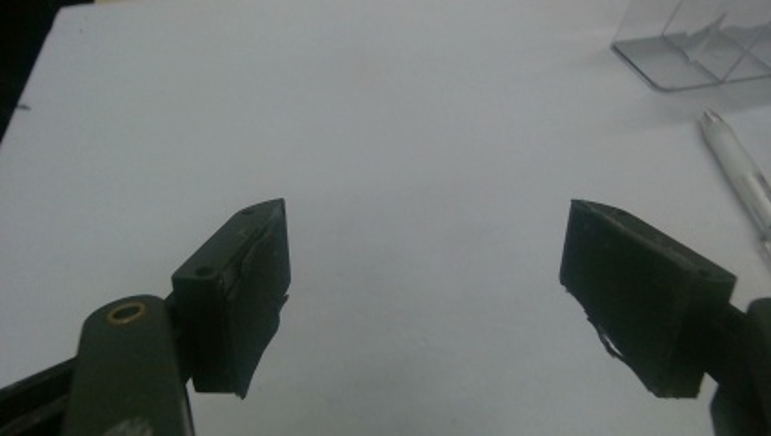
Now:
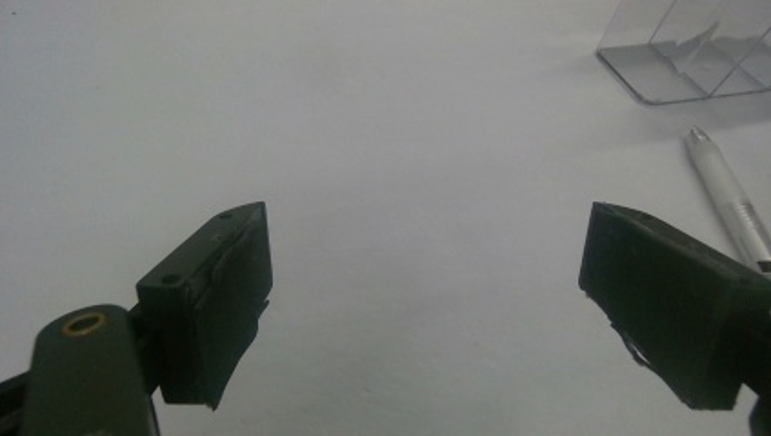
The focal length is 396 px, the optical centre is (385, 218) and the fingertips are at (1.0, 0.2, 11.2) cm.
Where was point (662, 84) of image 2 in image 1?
[676, 72]
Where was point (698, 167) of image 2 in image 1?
[712, 146]
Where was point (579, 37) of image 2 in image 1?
[595, 32]
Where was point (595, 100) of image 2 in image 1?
[612, 90]
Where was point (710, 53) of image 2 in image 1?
[720, 42]
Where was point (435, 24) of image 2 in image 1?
[459, 25]
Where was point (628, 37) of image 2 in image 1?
[641, 30]
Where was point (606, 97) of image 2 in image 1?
[621, 87]
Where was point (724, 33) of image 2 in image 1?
[732, 23]
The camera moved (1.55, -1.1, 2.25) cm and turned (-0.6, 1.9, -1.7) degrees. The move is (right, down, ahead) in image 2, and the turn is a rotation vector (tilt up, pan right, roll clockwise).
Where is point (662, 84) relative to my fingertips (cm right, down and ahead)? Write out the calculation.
Match in image 1: (676, 72)
Lens distortion: small
With the camera's turn undone = (676, 72) rotated by (0.6, -1.9, 1.7) degrees = (661, 79)
Shift in y = 79 - 84 = -5 px, too small to triangulate
Depth by eye: about 22.2 cm
Right of the camera: about 15.7 cm
Down from the camera: about -7.6 cm
From the fingertips = (right, down, depth) - fingertips = (15.7, -7.6, 22.2) - (1.0, 0.2, 11.2) = (14.7, -7.8, 11.0) cm
Would closing now pinch that exact spot? no
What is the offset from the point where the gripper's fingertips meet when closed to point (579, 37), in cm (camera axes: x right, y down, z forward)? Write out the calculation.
Match in image 1: (595, 32)
Lens distortion: small
With the camera's turn undone = (595, 32) rotated by (0.6, -1.9, 1.7) degrees = (585, 36)
Shift in x = 585 - 579 = 6 px, too small to triangulate
Depth by eye: about 26.8 cm
Right of the camera: about 13.2 cm
Down from the camera: about -12.4 cm
From the fingertips = (right, down, depth) - fingertips = (13.2, -12.4, 26.8) - (1.0, 0.2, 11.2) = (12.2, -12.6, 15.6) cm
Would closing now pinch that exact spot? no
